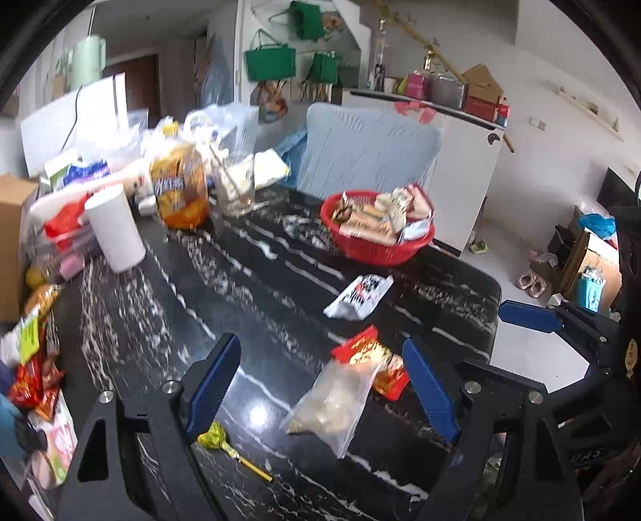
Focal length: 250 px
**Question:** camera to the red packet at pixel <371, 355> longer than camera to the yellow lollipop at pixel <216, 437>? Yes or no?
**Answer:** yes

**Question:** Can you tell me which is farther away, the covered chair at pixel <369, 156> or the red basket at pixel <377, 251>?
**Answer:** the covered chair

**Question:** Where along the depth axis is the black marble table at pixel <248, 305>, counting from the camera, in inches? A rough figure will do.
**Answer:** 12 in

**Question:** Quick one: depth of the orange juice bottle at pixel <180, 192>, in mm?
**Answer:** 368 mm

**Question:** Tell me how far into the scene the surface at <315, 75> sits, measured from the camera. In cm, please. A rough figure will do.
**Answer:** 190 cm

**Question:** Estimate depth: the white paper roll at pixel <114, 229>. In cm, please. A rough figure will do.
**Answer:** 28 cm

